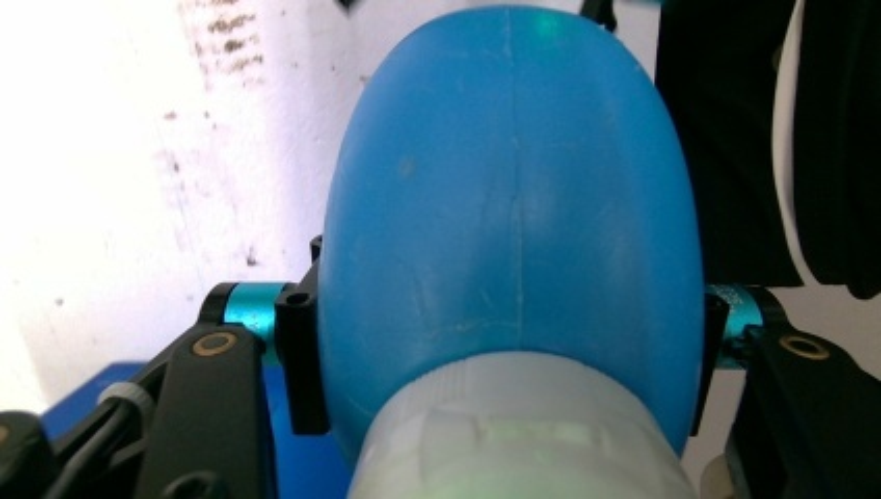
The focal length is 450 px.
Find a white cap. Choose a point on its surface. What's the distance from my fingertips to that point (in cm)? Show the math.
Where the fingertips would meet: at (479, 279), depth ≈ 11.4 cm
White cap: at (516, 425), depth ≈ 5.3 cm
Forward = object depth - fingertip depth = 5.3 - 11.4 = -6.1 cm
Right of the fingertips ≈ -0.1 cm
Down from the fingertips ≈ 1.3 cm
Straight-line distance = √(forward² + right² + down²) = √((-6.1)² + (-0.1)² + 1.3²) = 6.2 cm
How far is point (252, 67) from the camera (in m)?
0.26
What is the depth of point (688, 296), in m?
0.07
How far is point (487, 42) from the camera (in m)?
0.07
